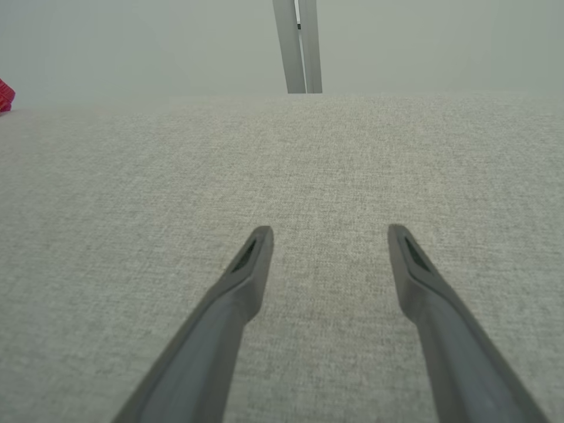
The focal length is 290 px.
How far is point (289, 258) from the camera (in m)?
0.124
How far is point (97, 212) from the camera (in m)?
0.158
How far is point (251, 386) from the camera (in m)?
0.091
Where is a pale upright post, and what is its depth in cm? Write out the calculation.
Position in the image: (294, 47)
Endpoints: (280, 47), (318, 45)
Size in pixels = √((318 − 280)² + (47 − 45)²) = 38 px
Physical size ≈ 7.5 cm
Depth = focal length × physical size / size in pixels = 290 × 7.5 / 38 = 57.2 cm
